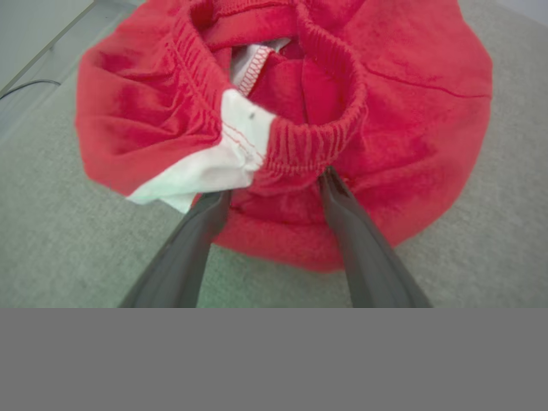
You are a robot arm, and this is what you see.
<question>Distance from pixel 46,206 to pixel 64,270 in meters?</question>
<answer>0.033 m</answer>
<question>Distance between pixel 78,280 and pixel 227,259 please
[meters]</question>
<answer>0.067 m</answer>
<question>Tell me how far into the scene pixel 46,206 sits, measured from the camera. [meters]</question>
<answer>0.094 m</answer>
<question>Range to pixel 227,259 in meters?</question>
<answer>0.086 m</answer>
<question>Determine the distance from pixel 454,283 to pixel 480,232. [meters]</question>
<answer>0.026 m</answer>
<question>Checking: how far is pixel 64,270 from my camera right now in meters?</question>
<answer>0.086 m</answer>
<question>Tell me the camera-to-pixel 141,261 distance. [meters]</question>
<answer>0.087 m</answer>
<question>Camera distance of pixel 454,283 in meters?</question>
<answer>0.083 m</answer>
